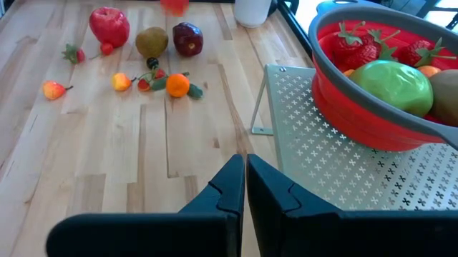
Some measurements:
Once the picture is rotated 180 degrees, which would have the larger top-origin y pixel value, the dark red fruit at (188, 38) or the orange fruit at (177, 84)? the dark red fruit
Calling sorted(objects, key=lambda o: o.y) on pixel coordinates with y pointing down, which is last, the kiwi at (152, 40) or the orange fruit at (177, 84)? the orange fruit
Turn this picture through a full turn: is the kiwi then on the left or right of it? left
